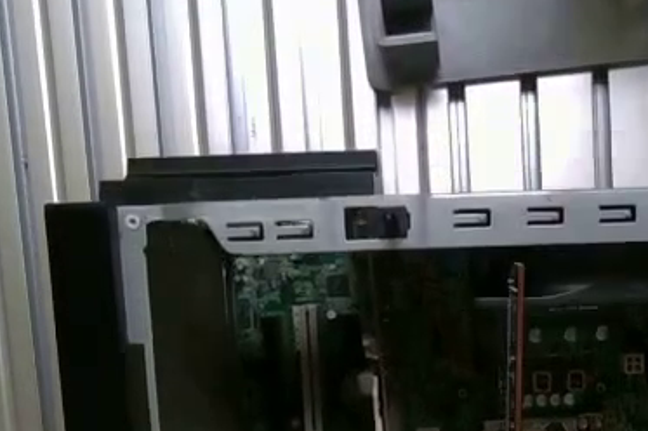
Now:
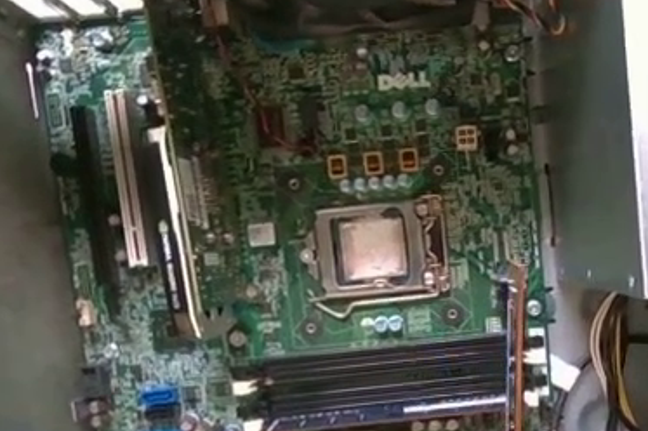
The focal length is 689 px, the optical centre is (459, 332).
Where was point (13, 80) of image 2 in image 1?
[215, 293]
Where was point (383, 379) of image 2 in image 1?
out of view
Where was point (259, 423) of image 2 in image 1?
out of view
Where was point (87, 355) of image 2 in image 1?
out of view
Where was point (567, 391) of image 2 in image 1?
out of view
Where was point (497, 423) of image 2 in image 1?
out of view
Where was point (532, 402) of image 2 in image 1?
out of view
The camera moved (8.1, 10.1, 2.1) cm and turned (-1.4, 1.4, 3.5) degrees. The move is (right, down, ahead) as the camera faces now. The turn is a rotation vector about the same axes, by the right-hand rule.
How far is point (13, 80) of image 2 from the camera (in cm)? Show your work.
Same point in image 1: (215, 293)
Lens distortion: too large to triangulate
Depth by eye ≈ 32.7 cm
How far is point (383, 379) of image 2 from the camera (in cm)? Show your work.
Same point in image 1: out of view, so can't triangulate
Depth by eye ≈ 36.2 cm
